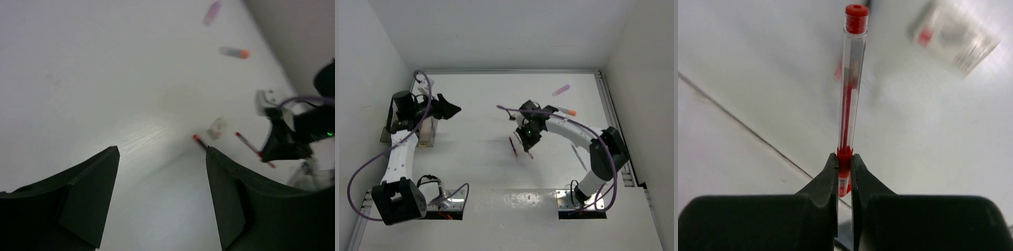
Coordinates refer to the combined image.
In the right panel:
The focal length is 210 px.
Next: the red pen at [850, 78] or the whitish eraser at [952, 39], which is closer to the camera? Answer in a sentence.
Of the red pen at [850, 78] and the whitish eraser at [952, 39], the one in front from the camera's view is the red pen.
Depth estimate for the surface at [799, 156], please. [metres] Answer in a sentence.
From the viewpoint of this photo, the surface at [799, 156] is 0.281 metres away.
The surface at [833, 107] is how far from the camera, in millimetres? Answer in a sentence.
Seen from the camera, the surface at [833, 107] lies at a depth of 221 millimetres.
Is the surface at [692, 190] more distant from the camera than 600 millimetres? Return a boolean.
false
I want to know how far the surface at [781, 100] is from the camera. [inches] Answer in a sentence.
Looking through the camera, the surface at [781, 100] is about 9.2 inches away.
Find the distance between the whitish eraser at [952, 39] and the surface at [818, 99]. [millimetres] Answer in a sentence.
The segment joining the whitish eraser at [952, 39] and the surface at [818, 99] has a length of 134 millimetres.
